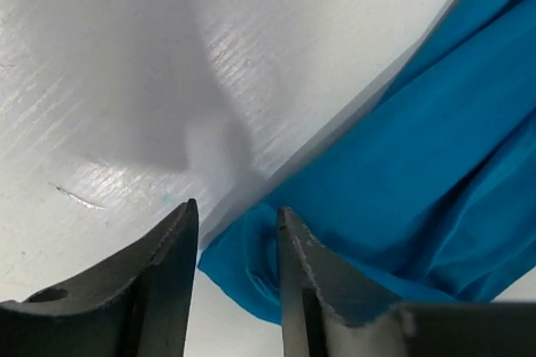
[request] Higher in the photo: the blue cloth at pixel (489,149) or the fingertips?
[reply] the blue cloth at pixel (489,149)
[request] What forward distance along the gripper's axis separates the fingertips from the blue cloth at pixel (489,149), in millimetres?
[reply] 43
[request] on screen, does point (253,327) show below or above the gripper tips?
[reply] below
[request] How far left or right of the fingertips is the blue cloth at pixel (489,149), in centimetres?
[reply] right: 10.4
